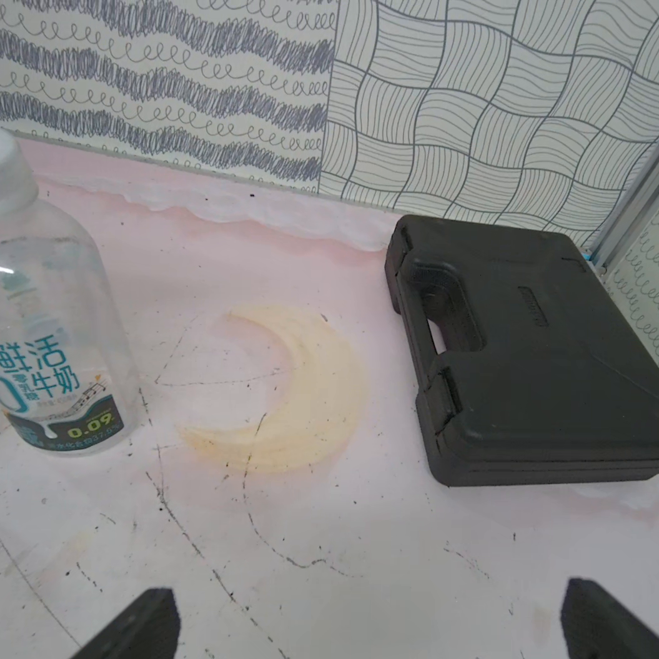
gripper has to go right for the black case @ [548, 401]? Yes
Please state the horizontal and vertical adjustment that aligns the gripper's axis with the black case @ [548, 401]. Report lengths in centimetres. 11.9 centimetres right / 5.6 centimetres down
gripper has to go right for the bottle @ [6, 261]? No
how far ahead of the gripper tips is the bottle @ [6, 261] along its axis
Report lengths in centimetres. Approximately 10.8 centimetres
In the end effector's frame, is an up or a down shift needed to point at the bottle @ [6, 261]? Up
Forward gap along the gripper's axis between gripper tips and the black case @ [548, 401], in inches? Approximately 7.0 inches
